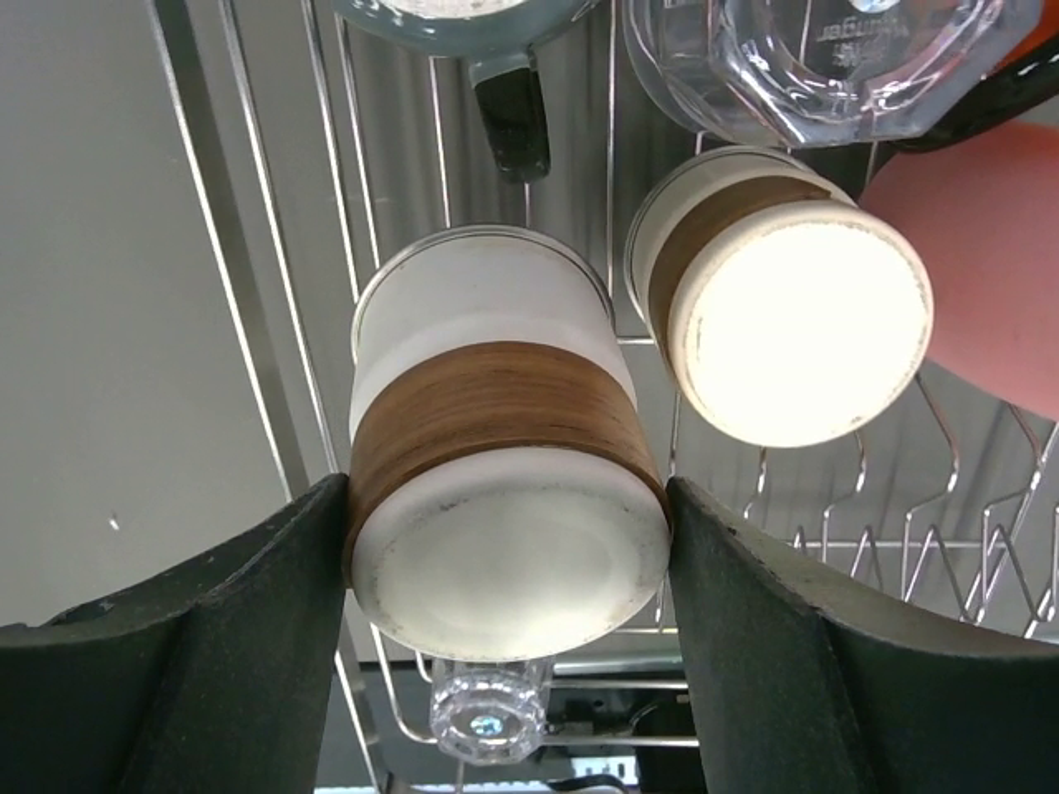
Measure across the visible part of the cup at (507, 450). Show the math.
Real size ~ 10.3 cm
Edge pixels: (507, 227), (507, 660)
Size in pixels = 660 - 227 = 433 px
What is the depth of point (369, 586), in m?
0.119
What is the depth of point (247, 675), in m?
0.086
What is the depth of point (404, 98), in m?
0.243
